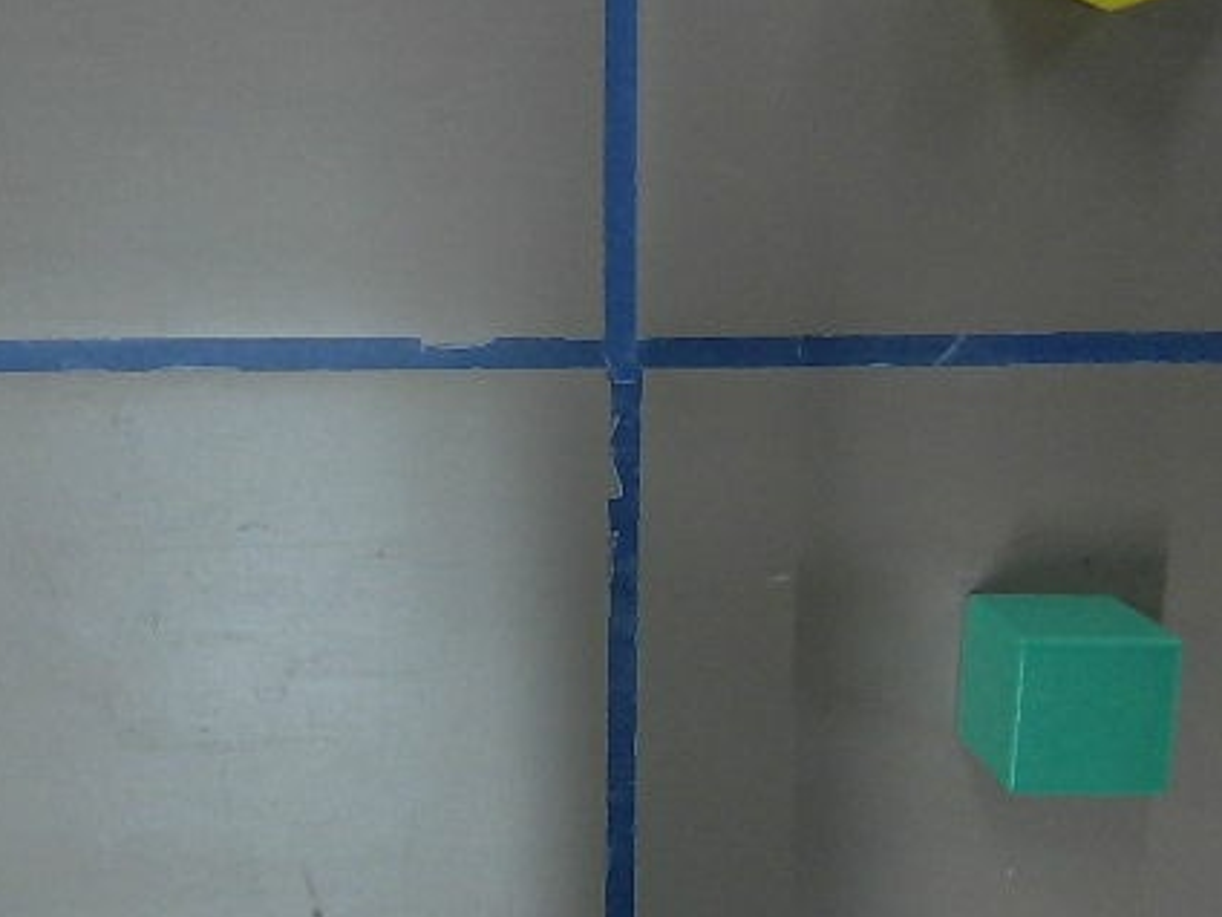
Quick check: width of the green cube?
0.067 m

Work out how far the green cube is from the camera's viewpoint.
0.393 m

